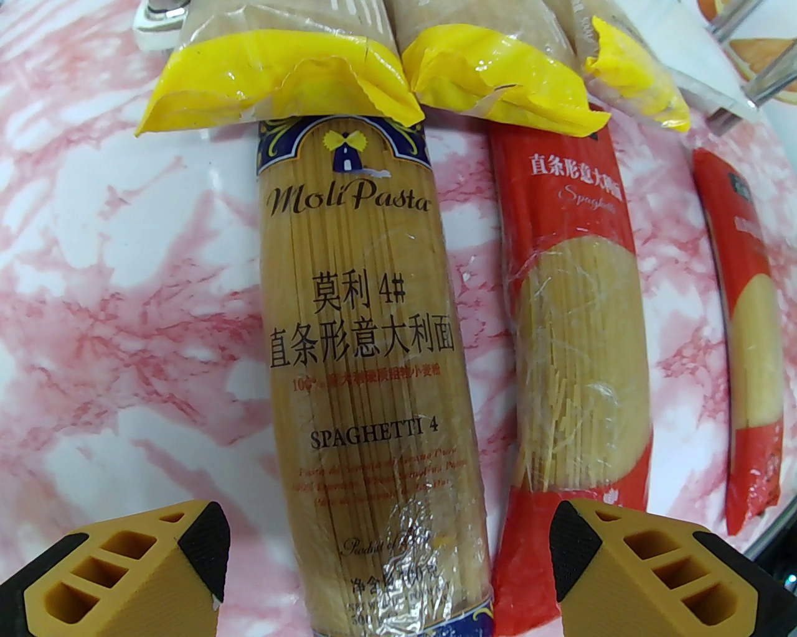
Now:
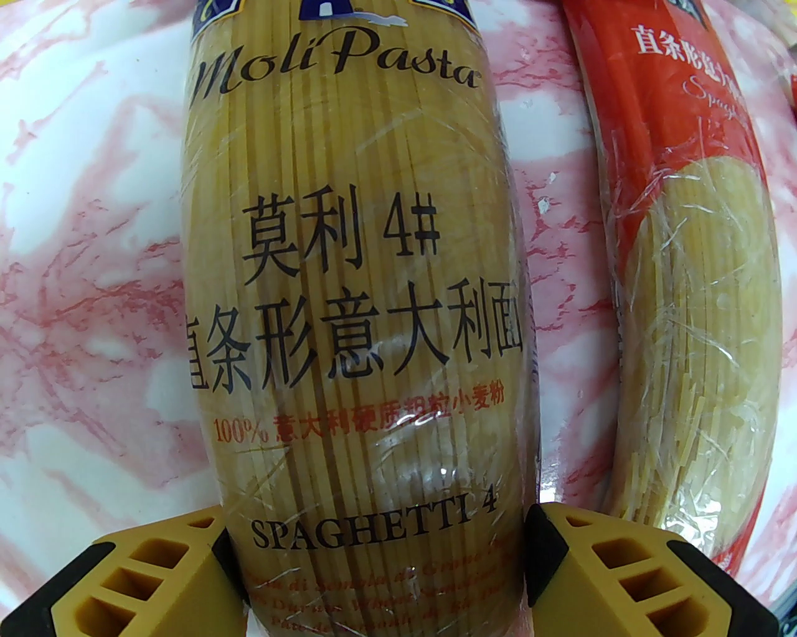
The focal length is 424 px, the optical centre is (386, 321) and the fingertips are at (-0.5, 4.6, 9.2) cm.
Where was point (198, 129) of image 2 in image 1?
[278, 230]
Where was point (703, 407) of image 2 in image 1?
[566, 384]
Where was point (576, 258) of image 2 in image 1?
[486, 307]
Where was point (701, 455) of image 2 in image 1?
[569, 413]
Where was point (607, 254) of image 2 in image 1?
[505, 303]
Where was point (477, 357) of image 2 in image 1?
[425, 350]
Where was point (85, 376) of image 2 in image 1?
[179, 372]
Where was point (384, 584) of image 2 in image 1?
[379, 468]
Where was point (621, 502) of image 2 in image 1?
[521, 449]
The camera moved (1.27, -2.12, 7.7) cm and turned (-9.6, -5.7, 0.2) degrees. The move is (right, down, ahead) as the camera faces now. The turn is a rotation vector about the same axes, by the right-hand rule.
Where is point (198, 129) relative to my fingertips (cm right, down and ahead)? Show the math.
Same point in image 1: (278, 230)
Lens distortion: too large to triangulate
Depth ≈ 7.3 cm
Right of the camera ≈ -3.9 cm
Down from the camera ≈ -3.9 cm
From the fingertips = (right, down, depth) − fingertips = (-3.9, -3.9, 7.3) − (-0.5, 4.6, 9.2) = (-3.4, -8.5, -1.9) cm
Between the fingers? no
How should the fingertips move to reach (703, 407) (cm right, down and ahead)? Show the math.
Same point in image 1: (566, 384)
Lens distortion: too large to triangulate
Depth ≈ 7.7 cm
Right of the camera ≈ 7.6 cm
Down from the camera ≈ 2.1 cm
From the fingertips = (right, down, depth) − fingertips = (7.6, 2.1, 7.7) − (-0.5, 4.6, 9.2) = (8.1, -2.5, -1.5) cm
Between the fingers? no
